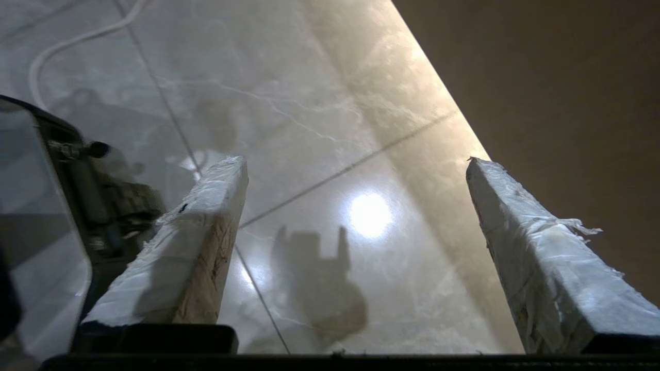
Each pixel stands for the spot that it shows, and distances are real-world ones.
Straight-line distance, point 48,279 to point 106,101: 0.41 meters.
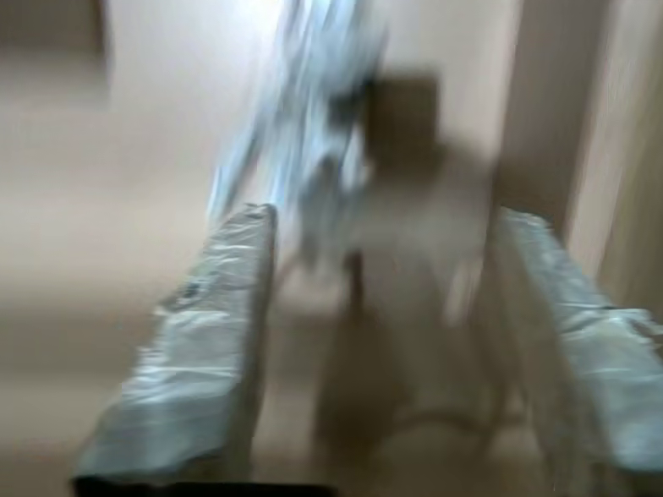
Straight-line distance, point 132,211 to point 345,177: 0.14 meters.
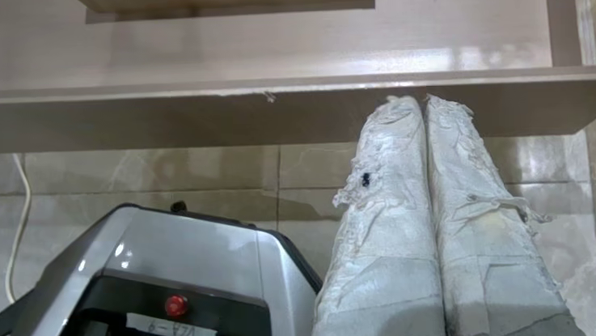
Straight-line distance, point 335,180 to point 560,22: 0.48 meters.
